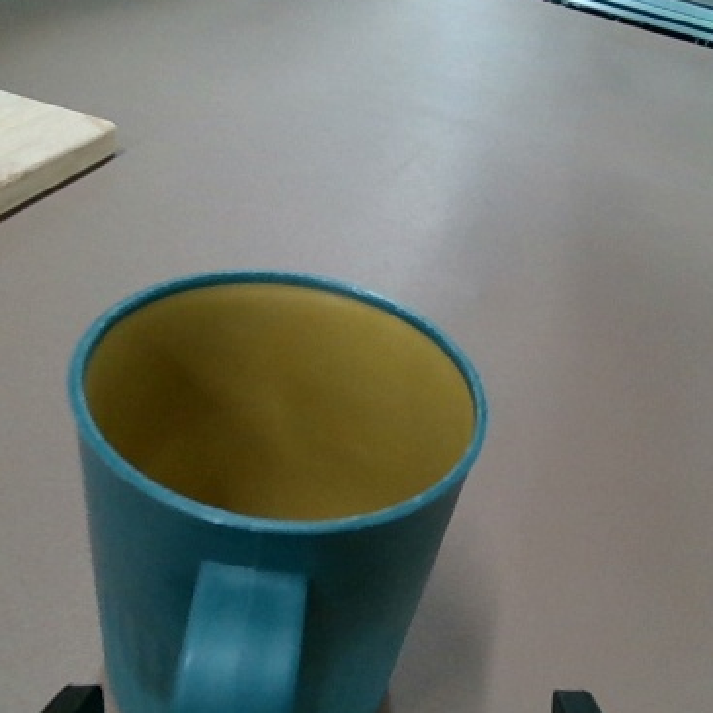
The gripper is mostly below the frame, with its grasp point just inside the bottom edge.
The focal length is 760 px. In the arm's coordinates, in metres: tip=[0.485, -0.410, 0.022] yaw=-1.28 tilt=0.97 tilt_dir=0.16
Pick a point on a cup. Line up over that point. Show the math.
Cup: pixel (280, 426)
Going straight down, the gripper lands at: (331, 702)
Gap right in the image ≈ -0.019 m
Gap up in the image ≈ 0.061 m
Image right, in the arm's axes = (cos(yaw), sin(yaw)) = (cos(-1.28), sin(-1.28)) = (0.287, -0.958)
Image up, in the arm's axes = (-sin(yaw), cos(yaw)) = (0.958, 0.287)
Move = gap right × image right + gap up × image up = -0.019 × (0.287, -0.958) + 0.061 × (0.958, 0.287) = (0.053, 0.036) m
Goal = tip + move = (0.485, -0.410) + (0.053, 0.036) = (0.538, -0.374) m
Length of the move = √(0.053² + 0.036²) = 0.064 m
Lined up before the move (within 0.02 m)? 0.064 ≥ 0.02, so no
